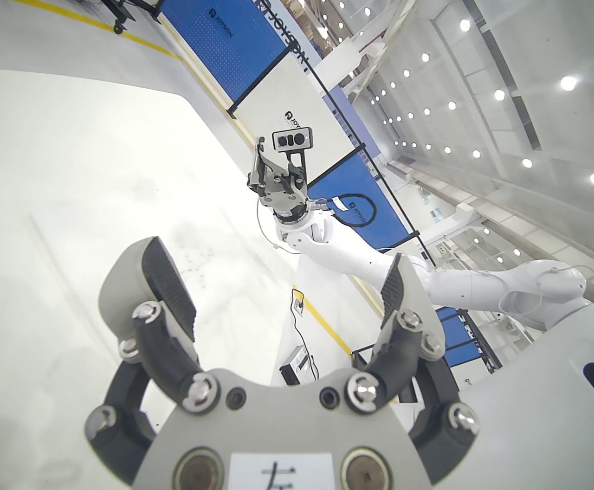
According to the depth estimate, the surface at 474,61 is 5.18 meters from the camera.
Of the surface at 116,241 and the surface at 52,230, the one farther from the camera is the surface at 116,241.
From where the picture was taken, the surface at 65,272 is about 0.21 meters away.
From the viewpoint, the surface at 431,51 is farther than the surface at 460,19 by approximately 0.75 meters.
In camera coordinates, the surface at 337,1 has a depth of 5.94 meters.
